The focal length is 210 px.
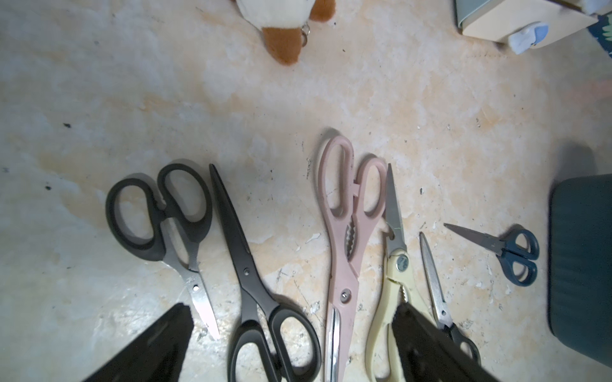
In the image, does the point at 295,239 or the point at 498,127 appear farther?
the point at 498,127

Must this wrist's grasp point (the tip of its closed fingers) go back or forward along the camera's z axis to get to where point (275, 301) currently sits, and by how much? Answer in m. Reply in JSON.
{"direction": "forward", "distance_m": 0.065}

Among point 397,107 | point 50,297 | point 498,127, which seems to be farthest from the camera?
point 498,127

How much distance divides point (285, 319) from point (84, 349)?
4.91 inches

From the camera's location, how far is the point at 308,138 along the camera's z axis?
7.07 inches

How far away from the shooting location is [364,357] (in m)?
0.195

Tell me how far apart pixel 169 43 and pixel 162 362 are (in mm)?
171

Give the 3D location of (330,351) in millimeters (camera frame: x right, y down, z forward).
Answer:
(27, 126, 179)

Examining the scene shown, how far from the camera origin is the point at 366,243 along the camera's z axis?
0.621 feet

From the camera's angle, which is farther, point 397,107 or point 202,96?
point 397,107

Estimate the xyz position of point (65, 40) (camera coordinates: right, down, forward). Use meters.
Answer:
(-0.138, -0.084, 0.126)

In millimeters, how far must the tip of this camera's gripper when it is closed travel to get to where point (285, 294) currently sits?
80

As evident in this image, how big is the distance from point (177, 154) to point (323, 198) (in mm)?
111

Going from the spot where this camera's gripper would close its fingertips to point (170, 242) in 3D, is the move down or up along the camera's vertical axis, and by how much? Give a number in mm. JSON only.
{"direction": "up", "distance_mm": 19}

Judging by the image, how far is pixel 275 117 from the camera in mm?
170

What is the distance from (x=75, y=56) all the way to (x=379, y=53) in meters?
0.232

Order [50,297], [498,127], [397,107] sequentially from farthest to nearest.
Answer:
[498,127] > [397,107] > [50,297]

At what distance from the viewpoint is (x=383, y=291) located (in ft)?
0.661

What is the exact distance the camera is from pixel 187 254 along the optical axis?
14.5 centimetres

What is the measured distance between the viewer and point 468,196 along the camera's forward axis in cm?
24.8

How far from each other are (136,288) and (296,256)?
108 millimetres

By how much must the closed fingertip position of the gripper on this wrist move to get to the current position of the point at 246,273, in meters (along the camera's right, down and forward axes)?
(-0.037, 0.005, 0.057)

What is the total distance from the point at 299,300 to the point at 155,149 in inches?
5.85

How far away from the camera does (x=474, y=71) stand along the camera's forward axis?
0.258m

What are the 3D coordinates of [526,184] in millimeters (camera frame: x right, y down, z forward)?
(312, -9, 291)

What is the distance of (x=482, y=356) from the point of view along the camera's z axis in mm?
250
